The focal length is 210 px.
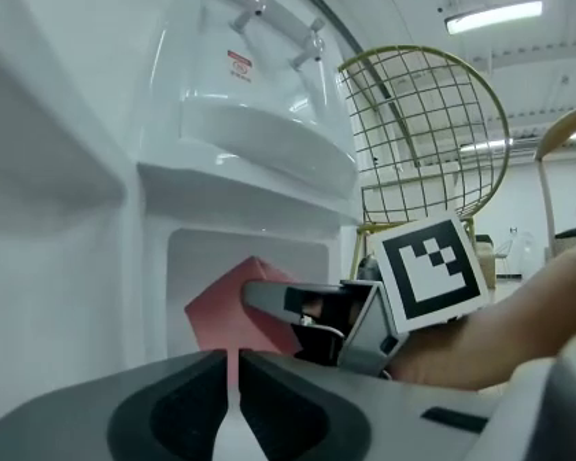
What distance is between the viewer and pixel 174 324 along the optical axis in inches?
5.83

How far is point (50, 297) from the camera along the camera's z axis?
5.0cm

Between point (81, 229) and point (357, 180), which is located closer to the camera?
point (81, 229)

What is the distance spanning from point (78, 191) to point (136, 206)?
3.9 cm

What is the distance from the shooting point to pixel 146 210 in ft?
0.410

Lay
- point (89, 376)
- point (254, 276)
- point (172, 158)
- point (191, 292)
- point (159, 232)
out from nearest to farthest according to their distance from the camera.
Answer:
point (89, 376) < point (172, 158) < point (159, 232) < point (191, 292) < point (254, 276)

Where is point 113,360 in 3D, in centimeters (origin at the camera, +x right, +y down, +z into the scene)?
(-8.9, 6.9, 7.1)

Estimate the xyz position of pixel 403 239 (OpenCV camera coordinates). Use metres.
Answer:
(0.076, 0.005, 0.134)

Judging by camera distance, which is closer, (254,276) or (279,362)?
(279,362)

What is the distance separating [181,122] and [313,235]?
0.208 meters

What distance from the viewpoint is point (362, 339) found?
0.384ft

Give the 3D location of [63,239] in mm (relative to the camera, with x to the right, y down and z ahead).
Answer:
(-103, 2, 61)

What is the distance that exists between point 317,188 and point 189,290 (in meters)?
0.157

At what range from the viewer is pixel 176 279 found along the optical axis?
0.154m

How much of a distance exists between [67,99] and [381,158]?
1.786m

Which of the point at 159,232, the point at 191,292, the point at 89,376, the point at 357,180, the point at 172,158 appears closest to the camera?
the point at 89,376

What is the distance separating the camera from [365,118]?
5.405 feet

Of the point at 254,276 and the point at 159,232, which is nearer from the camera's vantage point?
the point at 159,232

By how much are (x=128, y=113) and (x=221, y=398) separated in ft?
0.575

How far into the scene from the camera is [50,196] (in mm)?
51

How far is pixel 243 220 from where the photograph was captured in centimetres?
19.4

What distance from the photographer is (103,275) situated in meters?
0.075

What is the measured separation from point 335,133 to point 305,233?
0.173m
